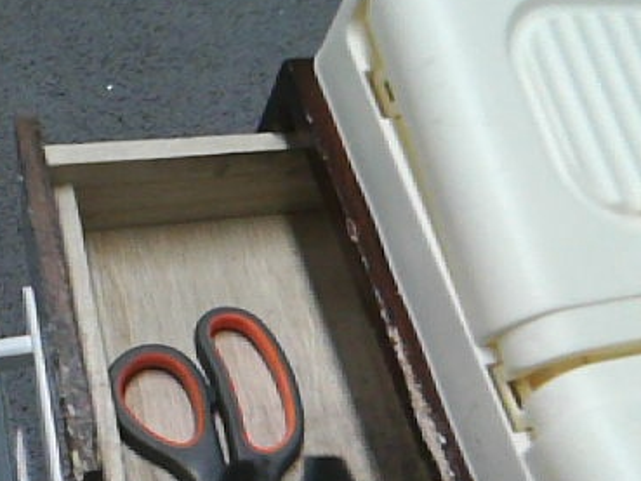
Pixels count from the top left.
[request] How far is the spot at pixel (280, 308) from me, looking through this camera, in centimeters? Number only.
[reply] 38.0
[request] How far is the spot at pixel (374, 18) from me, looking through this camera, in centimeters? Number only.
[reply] 30.2
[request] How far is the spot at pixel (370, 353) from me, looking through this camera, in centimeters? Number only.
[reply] 37.7
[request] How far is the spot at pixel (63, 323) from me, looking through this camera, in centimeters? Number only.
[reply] 27.7
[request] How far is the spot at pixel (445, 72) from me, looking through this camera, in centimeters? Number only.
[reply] 27.7
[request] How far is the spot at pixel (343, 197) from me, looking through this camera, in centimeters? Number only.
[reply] 31.7
